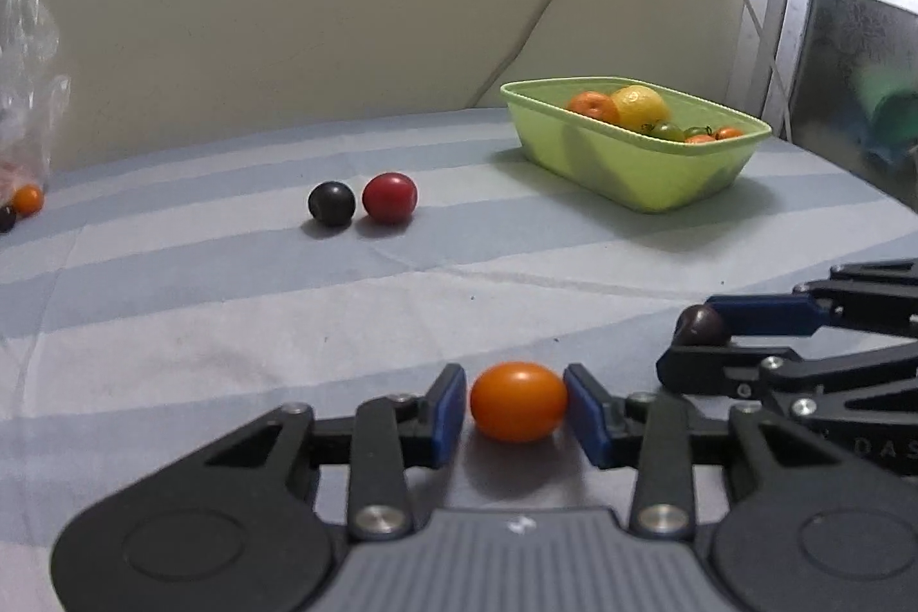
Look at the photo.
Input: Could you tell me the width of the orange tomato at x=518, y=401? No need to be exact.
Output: 3 cm.
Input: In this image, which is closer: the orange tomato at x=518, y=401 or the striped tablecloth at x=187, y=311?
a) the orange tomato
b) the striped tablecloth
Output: a
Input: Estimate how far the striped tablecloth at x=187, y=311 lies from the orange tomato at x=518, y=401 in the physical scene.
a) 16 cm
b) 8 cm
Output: a
